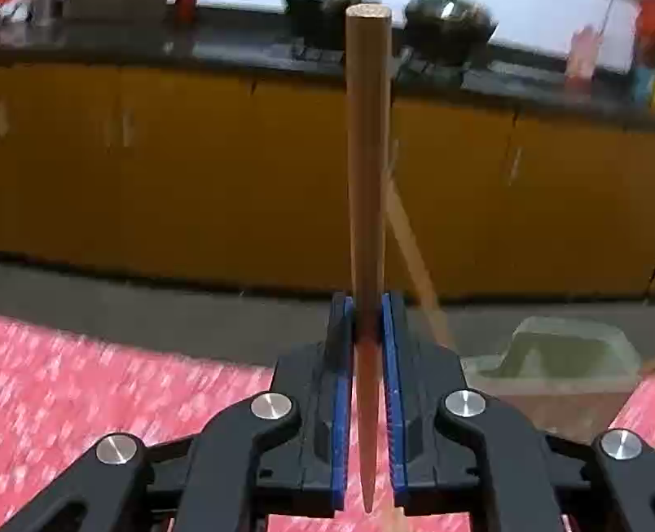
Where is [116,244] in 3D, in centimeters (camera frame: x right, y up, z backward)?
(-66.9, 4.8, -150.5)

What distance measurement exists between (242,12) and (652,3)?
5.706 feet

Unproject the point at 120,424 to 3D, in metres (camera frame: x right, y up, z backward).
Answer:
(-0.177, -0.141, -0.395)

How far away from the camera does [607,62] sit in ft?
5.943

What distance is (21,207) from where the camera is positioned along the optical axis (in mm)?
1416

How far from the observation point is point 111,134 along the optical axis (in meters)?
1.311

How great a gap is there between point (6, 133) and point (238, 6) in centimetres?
94.9

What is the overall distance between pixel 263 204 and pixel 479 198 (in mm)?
656

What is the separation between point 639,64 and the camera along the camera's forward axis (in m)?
1.715

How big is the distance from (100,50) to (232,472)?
1413mm

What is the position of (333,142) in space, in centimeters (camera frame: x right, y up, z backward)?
(1.6, 34.0, -136.8)

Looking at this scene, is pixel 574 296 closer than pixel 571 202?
No

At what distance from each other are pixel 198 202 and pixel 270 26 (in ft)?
2.436

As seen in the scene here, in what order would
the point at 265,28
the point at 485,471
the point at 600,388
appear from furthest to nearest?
the point at 265,28, the point at 600,388, the point at 485,471

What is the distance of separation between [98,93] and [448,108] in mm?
993

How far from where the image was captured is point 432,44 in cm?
148.0

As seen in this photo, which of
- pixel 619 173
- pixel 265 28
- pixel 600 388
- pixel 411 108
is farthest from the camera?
pixel 265 28

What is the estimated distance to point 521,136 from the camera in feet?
4.557

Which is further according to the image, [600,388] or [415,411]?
[600,388]

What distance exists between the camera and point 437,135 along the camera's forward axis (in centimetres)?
137.4

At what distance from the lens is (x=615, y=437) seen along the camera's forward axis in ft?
0.216

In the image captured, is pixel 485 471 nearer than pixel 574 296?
Yes

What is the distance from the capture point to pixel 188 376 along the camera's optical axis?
45.9cm
